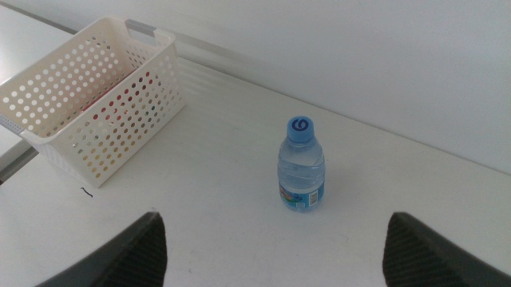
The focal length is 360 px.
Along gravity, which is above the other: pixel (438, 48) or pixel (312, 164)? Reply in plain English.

Pixel (438, 48) is higher.

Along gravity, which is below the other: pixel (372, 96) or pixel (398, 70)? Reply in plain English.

Pixel (372, 96) is lower.

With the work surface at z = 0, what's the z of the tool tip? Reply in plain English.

The drop is 15.0 in.

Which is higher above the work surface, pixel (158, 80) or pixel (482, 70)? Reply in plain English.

It's pixel (482, 70).

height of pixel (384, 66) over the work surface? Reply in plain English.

It's 4.6 in up.

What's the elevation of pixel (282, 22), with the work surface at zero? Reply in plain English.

It's 5.7 in up.

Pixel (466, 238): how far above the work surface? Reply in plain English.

Its height is 0.0 in.

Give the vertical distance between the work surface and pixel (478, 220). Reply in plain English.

It's 0.0 in up.

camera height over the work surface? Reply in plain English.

It's 19.5 in up.

